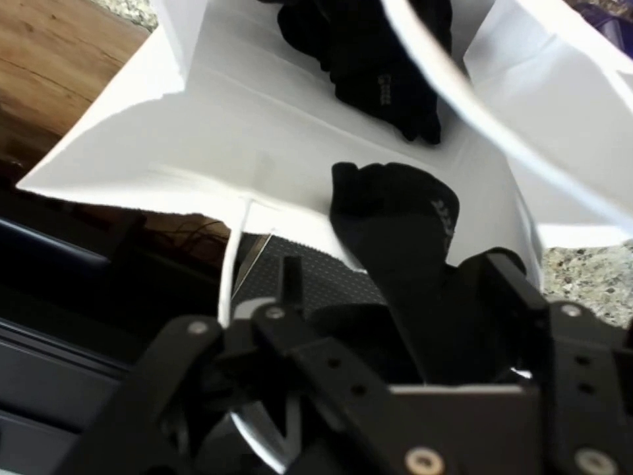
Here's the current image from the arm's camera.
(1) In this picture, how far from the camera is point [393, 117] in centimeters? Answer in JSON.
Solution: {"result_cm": 39.3}
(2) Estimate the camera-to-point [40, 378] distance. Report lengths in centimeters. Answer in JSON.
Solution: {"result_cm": 99.5}
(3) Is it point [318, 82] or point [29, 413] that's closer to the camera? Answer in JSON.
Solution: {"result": "point [318, 82]"}
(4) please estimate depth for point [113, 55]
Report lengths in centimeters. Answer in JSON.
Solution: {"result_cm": 134.7}
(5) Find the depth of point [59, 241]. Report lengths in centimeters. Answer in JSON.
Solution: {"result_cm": 112.0}
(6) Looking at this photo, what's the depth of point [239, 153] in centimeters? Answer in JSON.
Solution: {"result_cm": 21.4}
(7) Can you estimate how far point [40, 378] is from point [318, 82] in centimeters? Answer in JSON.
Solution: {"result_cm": 93.1}
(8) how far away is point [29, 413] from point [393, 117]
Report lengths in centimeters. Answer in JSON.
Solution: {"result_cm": 107.8}
